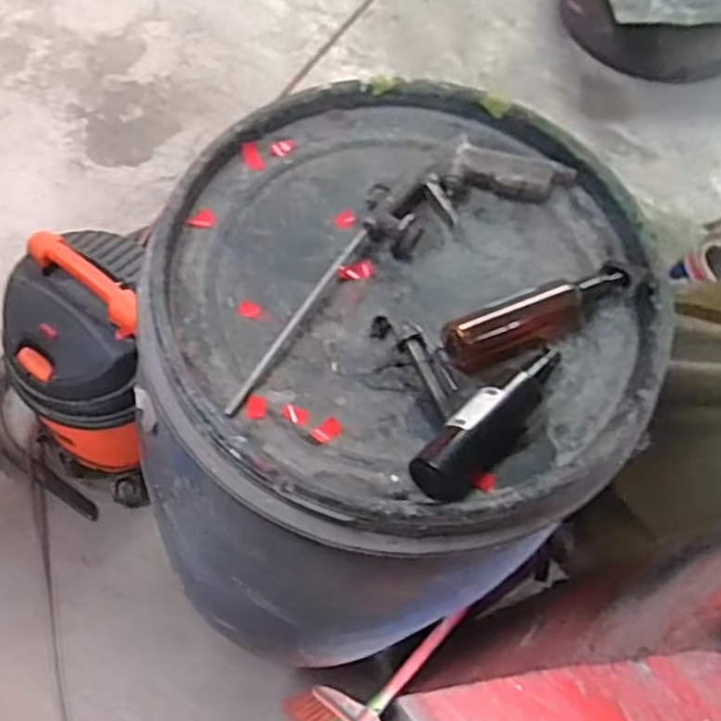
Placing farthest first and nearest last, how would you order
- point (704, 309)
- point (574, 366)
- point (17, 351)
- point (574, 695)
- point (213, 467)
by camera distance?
point (17, 351) > point (704, 309) > point (574, 695) > point (574, 366) > point (213, 467)

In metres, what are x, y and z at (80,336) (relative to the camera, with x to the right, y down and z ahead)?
(-0.428, -0.037, 1.027)

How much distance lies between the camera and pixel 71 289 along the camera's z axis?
3.415 ft

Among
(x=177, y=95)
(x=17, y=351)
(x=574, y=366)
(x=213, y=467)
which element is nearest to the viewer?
(x=213, y=467)

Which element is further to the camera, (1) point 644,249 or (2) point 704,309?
(2) point 704,309

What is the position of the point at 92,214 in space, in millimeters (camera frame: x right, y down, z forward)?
(-658, -349, 1690)

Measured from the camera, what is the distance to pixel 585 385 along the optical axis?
0.598 m

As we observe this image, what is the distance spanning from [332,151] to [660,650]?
0.478 meters

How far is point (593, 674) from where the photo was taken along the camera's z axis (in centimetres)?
62.5

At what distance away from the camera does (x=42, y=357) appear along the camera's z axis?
1037 millimetres

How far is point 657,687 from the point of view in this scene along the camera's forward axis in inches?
22.23

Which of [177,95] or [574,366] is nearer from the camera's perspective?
[574,366]

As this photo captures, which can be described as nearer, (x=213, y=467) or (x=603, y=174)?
(x=213, y=467)

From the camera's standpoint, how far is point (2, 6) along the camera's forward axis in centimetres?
185.9

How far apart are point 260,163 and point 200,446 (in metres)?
0.260

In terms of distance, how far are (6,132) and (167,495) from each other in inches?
57.69

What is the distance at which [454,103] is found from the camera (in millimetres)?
699

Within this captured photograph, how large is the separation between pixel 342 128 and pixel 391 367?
23.5 cm

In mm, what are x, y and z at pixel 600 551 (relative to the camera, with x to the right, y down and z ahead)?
(307, 263, 1001)

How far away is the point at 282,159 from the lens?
0.646m

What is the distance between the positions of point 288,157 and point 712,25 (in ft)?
5.037

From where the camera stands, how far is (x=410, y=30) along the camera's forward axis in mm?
2090

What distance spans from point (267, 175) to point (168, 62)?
144.5cm
